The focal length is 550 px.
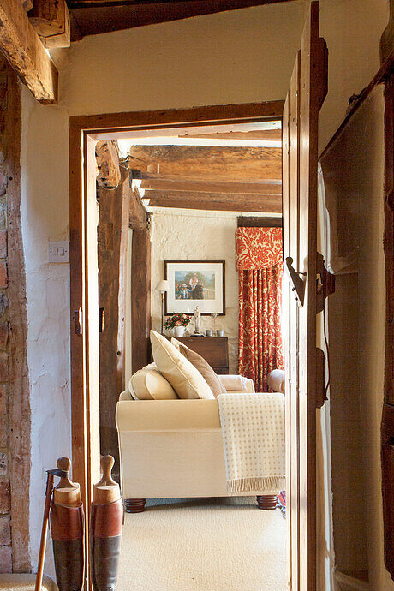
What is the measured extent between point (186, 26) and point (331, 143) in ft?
2.63

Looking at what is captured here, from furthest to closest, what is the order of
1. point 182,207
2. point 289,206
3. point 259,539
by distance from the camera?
point 182,207
point 259,539
point 289,206

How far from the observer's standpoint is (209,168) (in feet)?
15.3

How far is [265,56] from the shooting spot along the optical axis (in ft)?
7.11

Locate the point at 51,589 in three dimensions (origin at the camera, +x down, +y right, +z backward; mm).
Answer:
(1200, -591, -2226)

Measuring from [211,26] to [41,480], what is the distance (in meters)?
1.95

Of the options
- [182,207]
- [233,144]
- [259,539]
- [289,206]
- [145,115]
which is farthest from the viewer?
[182,207]

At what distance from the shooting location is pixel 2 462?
230cm

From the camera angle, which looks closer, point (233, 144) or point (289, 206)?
point (289, 206)

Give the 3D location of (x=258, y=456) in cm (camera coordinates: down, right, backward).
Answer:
(97, 37, -329)

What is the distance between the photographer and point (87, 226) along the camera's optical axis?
2.34 meters

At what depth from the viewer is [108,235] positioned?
13.5ft

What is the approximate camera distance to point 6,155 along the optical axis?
92.3 inches

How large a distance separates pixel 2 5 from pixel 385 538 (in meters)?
1.76

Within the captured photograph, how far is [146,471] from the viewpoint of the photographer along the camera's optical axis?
10.8ft

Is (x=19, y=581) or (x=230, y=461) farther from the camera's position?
(x=230, y=461)

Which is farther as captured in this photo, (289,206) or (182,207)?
(182,207)

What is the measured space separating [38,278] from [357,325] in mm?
1314

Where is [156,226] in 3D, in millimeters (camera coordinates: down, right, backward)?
(-916, -539, -7478)

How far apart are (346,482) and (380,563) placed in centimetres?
32

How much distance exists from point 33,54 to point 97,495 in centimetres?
160

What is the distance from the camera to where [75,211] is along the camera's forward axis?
229 centimetres

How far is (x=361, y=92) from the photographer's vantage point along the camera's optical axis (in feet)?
5.24
